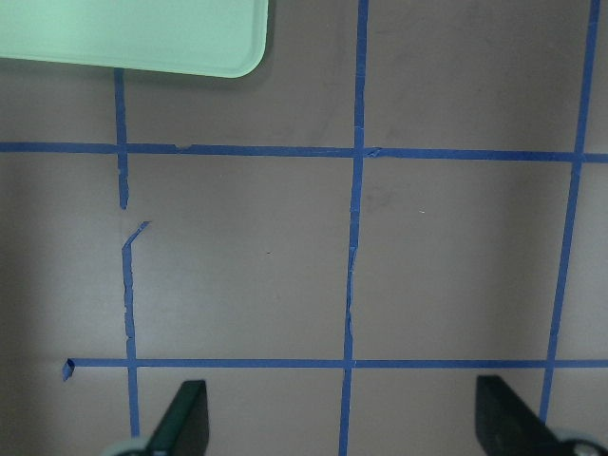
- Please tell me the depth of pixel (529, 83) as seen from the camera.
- Approximately 45.8 centimetres.
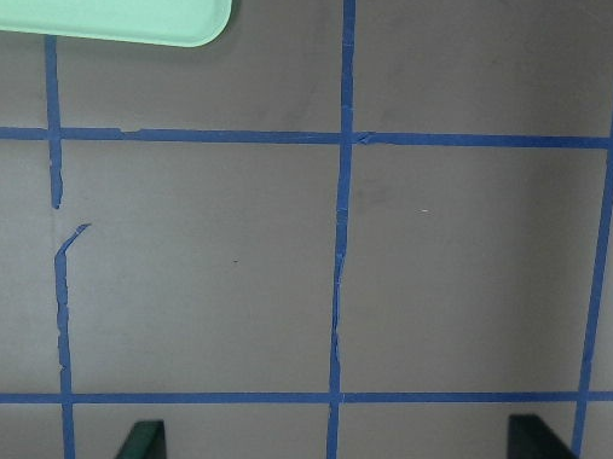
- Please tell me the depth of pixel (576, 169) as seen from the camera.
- Approximately 50.2 centimetres.
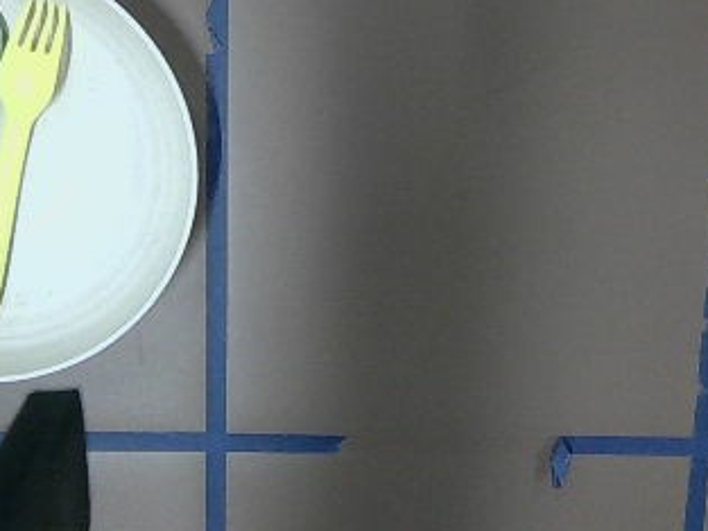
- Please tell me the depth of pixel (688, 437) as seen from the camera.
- Approximately 53.7 centimetres.
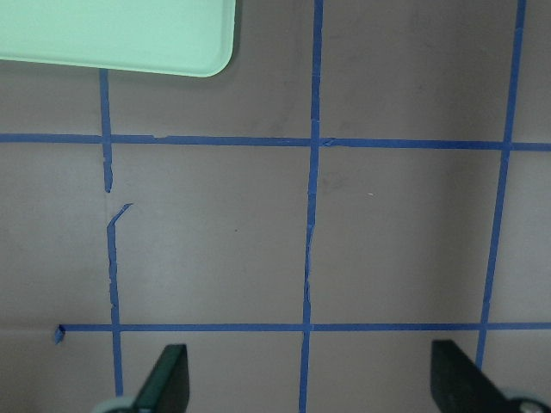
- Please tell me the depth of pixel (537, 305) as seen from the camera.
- Approximately 53.1 centimetres.
